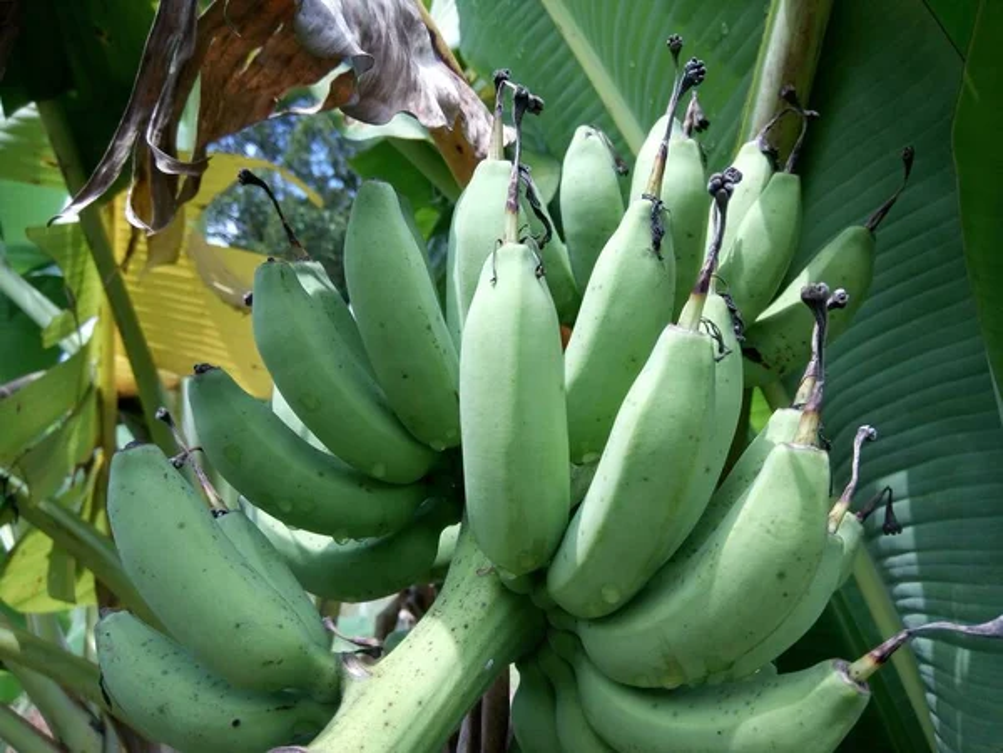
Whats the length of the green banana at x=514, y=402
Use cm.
Approx. 16.5 centimetres.
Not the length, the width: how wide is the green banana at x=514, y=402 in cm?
Approx. 3.6 centimetres.
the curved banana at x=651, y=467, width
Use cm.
Approx. 3.7 centimetres.
